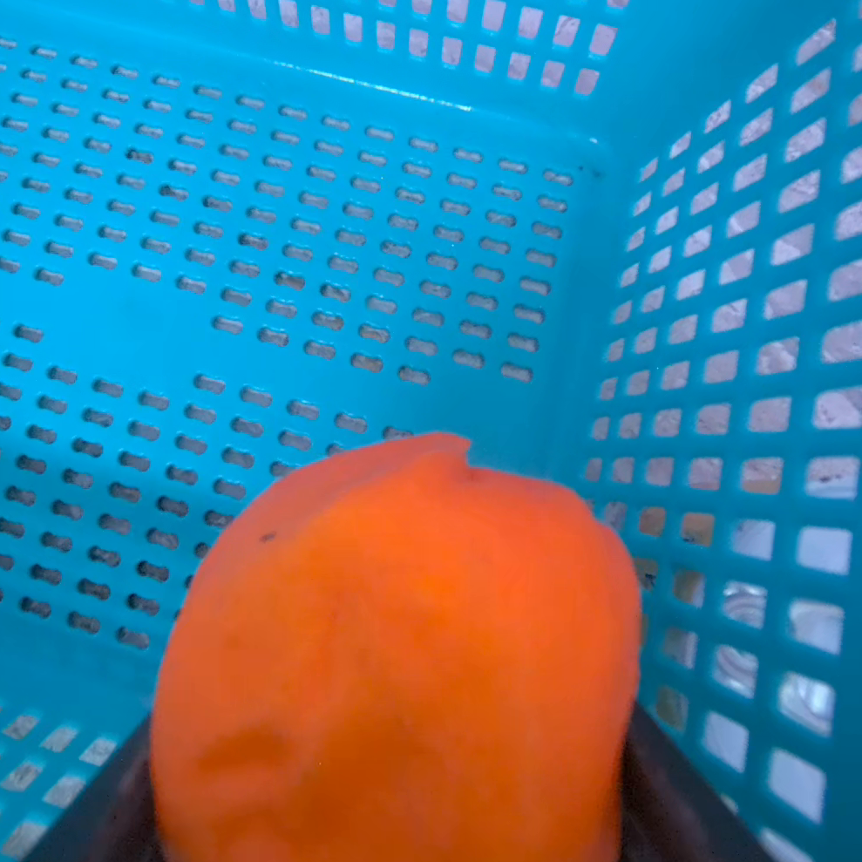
Question: What distance separates the orange fruit from the camera?
Answer: 2.6 inches

Question: to point at the orange fruit how must the gripper move in left right and up down
Answer: right 0.1 inches; up 1.2 inches

